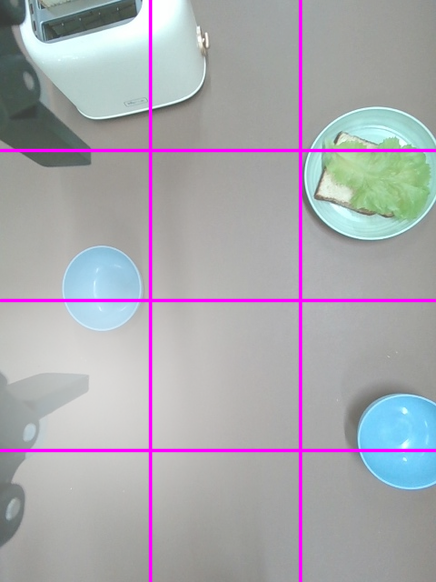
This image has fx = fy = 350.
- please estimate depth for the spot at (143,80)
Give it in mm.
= 510
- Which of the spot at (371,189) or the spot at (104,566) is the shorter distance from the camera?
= spot at (371,189)
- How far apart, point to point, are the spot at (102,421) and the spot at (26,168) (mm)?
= 472
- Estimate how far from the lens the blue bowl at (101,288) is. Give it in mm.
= 599
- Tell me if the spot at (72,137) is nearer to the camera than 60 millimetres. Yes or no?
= No.
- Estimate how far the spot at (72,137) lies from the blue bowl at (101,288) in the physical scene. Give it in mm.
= 491
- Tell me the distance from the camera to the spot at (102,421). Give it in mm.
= 610
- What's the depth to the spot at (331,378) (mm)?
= 556
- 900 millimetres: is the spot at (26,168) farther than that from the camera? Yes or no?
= No.
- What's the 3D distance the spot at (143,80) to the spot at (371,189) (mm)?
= 371
